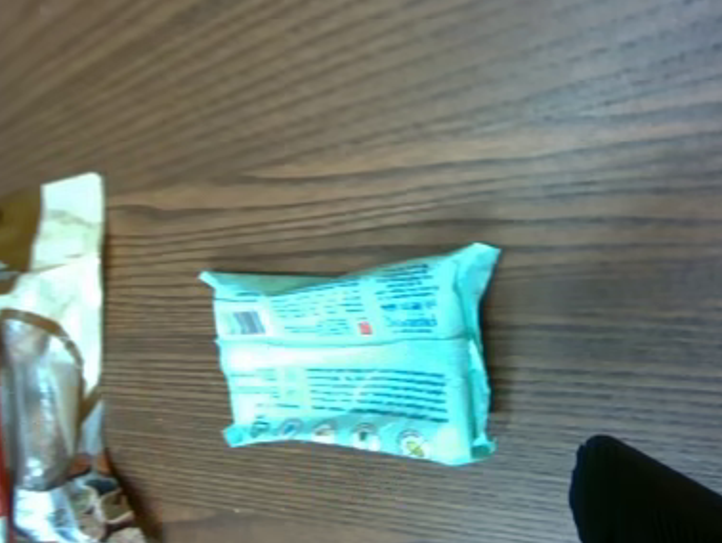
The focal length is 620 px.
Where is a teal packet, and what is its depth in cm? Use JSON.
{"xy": [354, 371], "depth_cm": 23.6}
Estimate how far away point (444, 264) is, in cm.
21.5
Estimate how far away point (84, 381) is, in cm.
33.5
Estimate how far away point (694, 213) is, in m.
0.197
